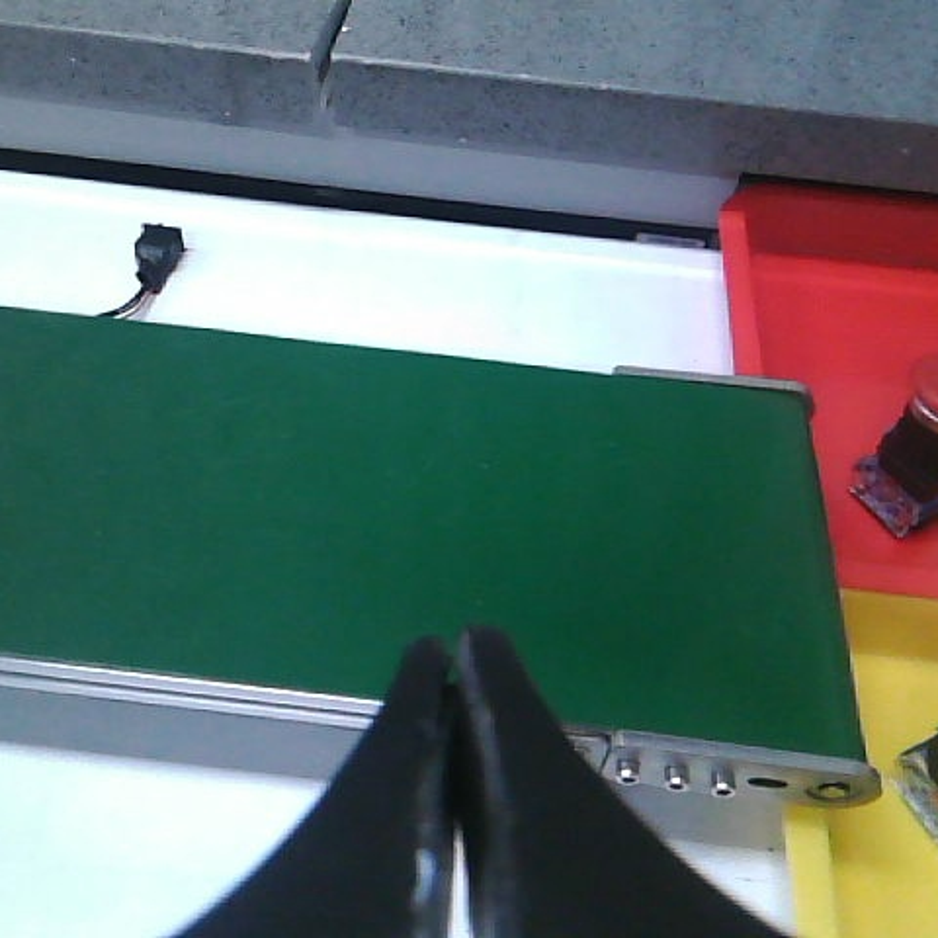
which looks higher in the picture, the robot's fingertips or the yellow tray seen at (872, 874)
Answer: the robot's fingertips
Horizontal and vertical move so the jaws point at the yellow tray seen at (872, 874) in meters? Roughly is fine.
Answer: right by 0.14, down by 0.18
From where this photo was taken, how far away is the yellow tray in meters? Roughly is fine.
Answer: 0.33
